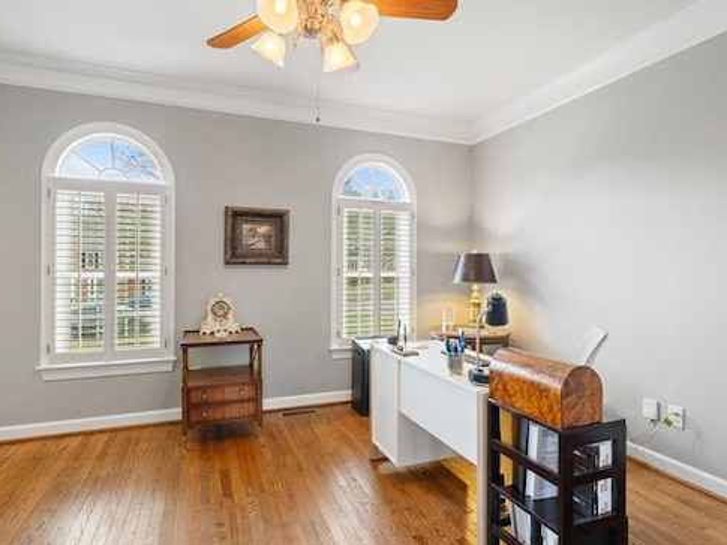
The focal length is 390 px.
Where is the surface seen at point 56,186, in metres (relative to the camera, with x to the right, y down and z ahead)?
(-2.36, -0.66, 2.90)

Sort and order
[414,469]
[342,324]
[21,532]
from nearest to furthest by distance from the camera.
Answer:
[21,532], [414,469], [342,324]

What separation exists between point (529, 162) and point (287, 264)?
2.42 m

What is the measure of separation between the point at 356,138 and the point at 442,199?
3.78 feet

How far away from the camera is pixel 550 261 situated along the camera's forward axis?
3457 millimetres

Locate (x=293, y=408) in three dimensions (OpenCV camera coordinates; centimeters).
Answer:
(-66, 125, 362)

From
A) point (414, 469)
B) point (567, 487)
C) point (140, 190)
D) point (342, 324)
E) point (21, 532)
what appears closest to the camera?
point (567, 487)

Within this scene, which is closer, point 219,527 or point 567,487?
point 567,487

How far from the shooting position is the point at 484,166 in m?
4.26

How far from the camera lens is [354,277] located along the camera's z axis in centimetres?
389

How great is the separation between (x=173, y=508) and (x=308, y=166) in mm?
2821

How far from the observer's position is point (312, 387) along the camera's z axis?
3715 millimetres

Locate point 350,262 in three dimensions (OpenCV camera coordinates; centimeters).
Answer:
(-14, -10, 388)

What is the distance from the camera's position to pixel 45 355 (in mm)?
2894

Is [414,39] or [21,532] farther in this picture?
[414,39]

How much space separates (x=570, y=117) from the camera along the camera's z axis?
3.30 metres

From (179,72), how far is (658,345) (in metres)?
3.98

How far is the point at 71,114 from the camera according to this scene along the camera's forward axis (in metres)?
2.94

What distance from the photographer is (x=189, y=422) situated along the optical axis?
9.36 ft

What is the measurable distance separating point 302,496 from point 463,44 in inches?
121

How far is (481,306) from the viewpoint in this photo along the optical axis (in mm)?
4146

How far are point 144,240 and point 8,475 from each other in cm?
178

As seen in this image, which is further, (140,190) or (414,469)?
(140,190)
